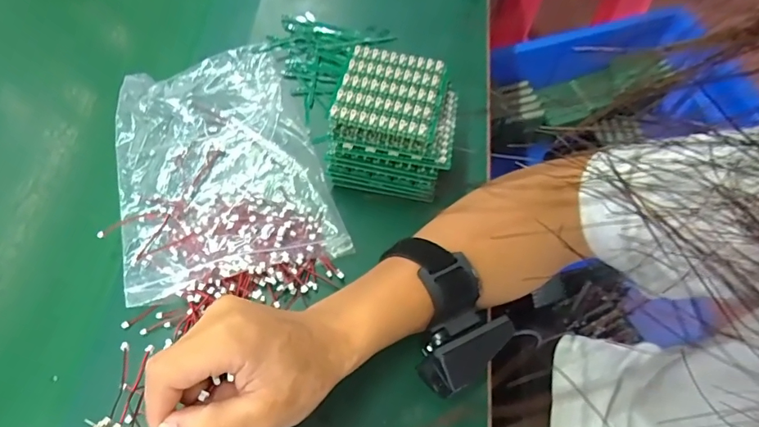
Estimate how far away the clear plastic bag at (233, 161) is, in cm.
39.8
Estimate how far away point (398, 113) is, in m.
0.345
